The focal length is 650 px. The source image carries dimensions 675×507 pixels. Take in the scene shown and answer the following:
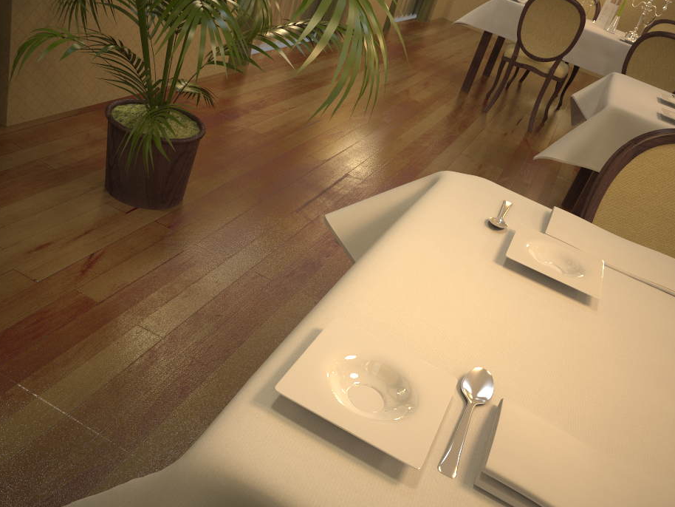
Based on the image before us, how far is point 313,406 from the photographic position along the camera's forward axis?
0.64 meters

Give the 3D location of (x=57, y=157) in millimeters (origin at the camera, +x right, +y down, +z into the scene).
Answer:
(-1069, -369, 2491)

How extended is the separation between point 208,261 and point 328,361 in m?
1.55

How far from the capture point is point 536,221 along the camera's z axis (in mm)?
1291

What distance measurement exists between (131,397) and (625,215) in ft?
4.23

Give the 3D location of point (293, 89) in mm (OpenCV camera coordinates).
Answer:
(-274, -1026, 4075)

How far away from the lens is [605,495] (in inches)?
26.1

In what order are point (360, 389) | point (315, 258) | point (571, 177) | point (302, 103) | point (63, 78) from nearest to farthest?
point (360, 389)
point (315, 258)
point (63, 78)
point (302, 103)
point (571, 177)

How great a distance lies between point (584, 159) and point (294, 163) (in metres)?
1.29

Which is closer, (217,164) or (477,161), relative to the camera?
(217,164)

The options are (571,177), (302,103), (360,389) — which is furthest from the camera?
(571,177)

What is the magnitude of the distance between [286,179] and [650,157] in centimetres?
167

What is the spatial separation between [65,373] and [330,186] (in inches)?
64.9

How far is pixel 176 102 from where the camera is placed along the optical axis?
131 inches

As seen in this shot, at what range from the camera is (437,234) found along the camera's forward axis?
110 cm

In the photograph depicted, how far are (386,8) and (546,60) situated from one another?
3.33m

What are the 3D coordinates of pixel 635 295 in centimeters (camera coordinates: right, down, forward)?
(51, 7, 113)

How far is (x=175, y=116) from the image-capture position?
243 centimetres

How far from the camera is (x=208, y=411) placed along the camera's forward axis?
164 centimetres

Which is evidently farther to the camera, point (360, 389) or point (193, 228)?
point (193, 228)

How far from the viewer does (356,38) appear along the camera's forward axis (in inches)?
64.7

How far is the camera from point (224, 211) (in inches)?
99.0

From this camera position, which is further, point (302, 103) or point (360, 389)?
point (302, 103)
